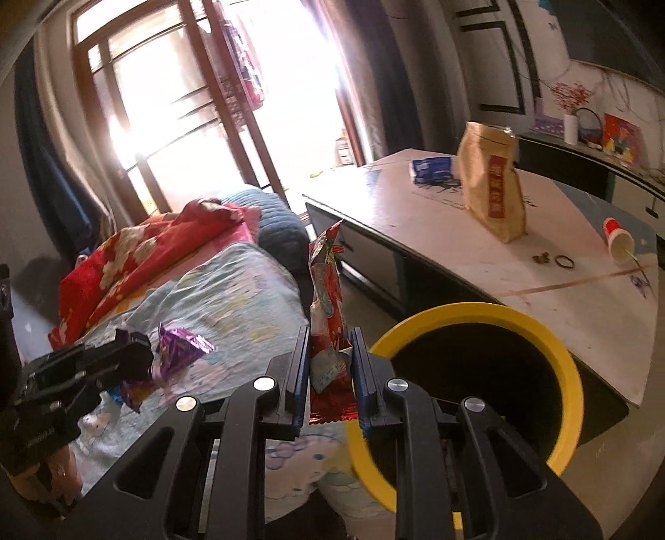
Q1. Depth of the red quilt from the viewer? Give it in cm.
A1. 61.5 centimetres.

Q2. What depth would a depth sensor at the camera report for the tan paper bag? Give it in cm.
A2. 44.1 centimetres.

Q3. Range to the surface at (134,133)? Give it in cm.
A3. 110.6 centimetres.

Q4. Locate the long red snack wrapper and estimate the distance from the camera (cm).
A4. (328,308), 11.6 centimetres

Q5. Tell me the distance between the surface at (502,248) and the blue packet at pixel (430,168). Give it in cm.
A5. 46.9 centimetres.

